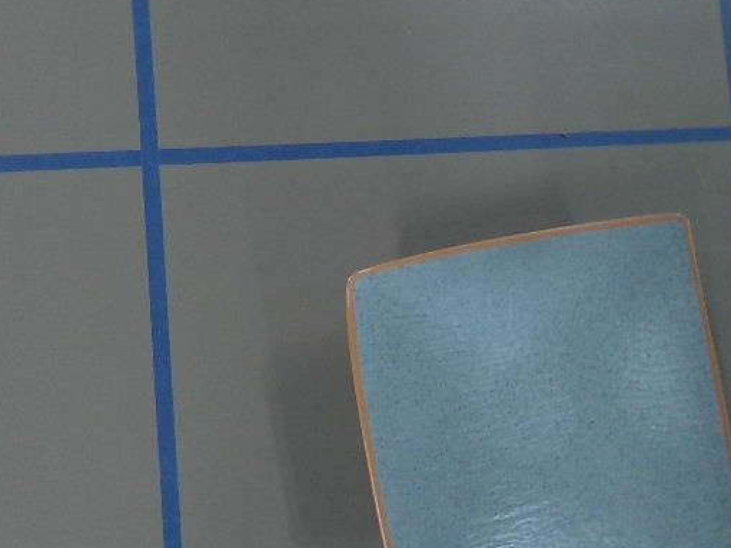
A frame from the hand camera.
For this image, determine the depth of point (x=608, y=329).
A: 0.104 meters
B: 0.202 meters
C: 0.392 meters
C
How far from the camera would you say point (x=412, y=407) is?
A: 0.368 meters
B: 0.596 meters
A
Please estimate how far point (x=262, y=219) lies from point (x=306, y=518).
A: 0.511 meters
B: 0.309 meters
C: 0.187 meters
C
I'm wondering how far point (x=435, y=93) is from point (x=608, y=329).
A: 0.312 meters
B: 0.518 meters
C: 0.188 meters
C
